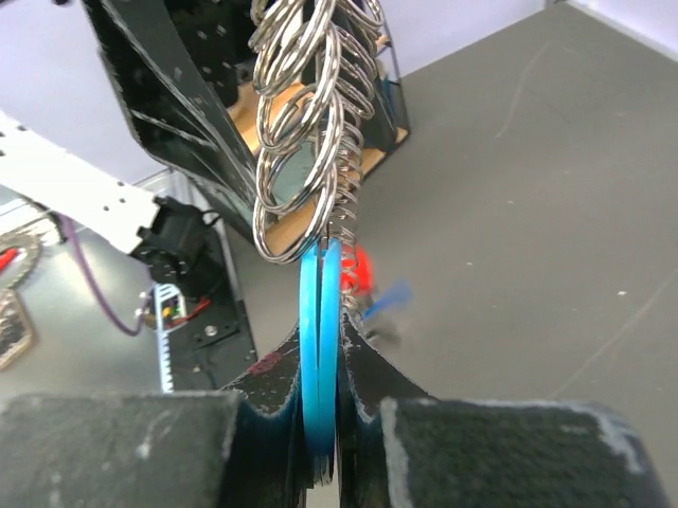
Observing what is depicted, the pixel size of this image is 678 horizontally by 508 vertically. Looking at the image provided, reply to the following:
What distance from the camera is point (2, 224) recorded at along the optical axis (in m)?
0.84

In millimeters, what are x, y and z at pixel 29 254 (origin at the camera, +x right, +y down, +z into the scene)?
(-569, -5, 753)

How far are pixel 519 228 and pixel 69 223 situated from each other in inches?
30.21

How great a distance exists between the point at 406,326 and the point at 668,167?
0.38 m

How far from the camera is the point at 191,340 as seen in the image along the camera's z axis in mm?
553

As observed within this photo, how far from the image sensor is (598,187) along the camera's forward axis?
0.52 m

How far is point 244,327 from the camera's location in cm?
54.5

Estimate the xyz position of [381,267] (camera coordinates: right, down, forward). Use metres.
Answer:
(0.056, 0.013, 0.541)

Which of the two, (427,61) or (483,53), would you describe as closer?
(483,53)

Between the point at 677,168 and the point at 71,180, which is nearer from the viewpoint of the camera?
the point at 71,180

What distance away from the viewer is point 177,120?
0.18m

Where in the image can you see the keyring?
(337, 138)

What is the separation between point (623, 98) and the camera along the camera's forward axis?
22.96 inches

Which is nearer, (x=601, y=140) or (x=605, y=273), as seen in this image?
(x=605, y=273)

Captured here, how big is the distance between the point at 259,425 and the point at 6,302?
2.793 ft

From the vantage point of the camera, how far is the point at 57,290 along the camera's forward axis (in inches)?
27.12

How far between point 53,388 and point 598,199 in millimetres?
767

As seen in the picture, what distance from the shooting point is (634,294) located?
43.4 cm
